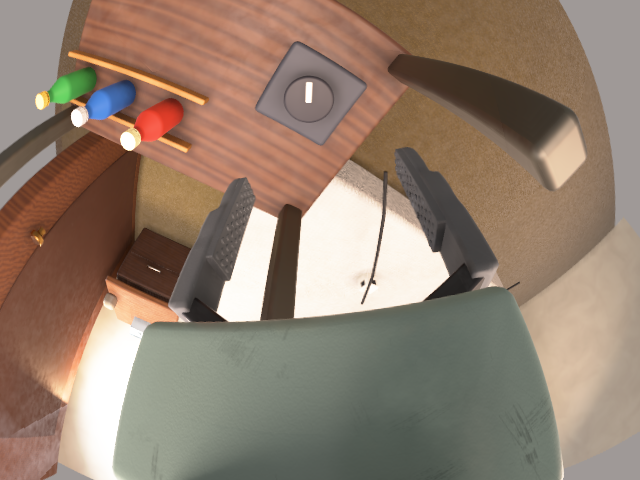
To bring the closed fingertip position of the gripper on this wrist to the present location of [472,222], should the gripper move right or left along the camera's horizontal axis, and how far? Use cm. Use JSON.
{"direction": "right", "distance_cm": 5.0}

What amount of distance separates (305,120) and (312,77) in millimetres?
64

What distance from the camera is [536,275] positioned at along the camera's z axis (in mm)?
2067

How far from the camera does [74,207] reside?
25.43 inches

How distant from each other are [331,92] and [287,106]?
6.4cm

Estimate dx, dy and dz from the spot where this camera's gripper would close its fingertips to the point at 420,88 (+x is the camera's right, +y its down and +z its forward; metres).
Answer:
(0.106, -0.124, 0.083)

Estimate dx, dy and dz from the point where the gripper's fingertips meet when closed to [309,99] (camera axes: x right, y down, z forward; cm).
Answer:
(-1.5, -15.4, 16.8)

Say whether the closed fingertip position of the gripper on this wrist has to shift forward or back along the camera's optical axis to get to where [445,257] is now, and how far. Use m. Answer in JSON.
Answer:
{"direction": "back", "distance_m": 0.049}

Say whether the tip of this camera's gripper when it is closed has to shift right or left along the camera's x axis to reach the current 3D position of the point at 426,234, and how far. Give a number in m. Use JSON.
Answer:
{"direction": "right", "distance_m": 0.040}

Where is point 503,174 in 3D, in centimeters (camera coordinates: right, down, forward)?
(118.4, -42.3, 125.4)

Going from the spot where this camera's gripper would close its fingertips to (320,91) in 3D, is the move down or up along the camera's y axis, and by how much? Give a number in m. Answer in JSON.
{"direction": "up", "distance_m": 0.165}

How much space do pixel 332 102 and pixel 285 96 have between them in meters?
0.065

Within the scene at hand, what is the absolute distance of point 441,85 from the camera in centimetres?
16.4

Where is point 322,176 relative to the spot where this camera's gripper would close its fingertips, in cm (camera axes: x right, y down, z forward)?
(0.4, -7.8, 30.6)

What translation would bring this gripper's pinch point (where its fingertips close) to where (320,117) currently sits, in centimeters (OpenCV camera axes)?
(0.0, -13.7, 19.0)

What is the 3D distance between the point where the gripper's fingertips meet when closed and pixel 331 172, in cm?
31.3

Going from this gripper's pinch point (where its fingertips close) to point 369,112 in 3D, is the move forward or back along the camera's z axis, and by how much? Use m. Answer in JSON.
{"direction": "forward", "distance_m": 0.221}

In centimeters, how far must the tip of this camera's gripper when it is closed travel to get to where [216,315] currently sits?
9.1

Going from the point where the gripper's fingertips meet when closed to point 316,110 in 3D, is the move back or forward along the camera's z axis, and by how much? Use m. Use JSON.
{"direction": "forward", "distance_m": 0.183}

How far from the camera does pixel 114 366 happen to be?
1.674 meters
